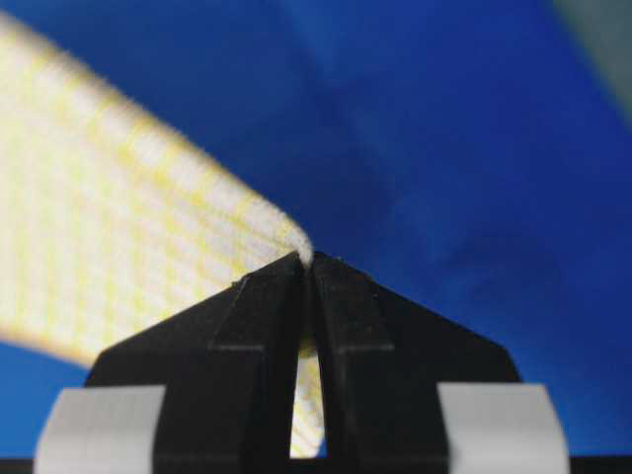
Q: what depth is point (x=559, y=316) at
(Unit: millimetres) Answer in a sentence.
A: Along the camera's viewing axis, point (x=559, y=316) is 279 mm out.
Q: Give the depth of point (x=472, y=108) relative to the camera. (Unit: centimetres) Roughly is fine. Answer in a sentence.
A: The depth of point (x=472, y=108) is 31 cm.
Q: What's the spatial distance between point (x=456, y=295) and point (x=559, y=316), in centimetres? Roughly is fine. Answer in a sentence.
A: The 3D distance between point (x=456, y=295) and point (x=559, y=316) comes to 4 cm.
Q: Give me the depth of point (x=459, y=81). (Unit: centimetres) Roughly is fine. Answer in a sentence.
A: Looking through the camera, point (x=459, y=81) is about 31 cm away.
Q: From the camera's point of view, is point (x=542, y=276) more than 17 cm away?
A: yes
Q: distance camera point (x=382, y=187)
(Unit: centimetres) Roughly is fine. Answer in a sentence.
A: Along the camera's viewing axis, point (x=382, y=187) is 31 cm out.
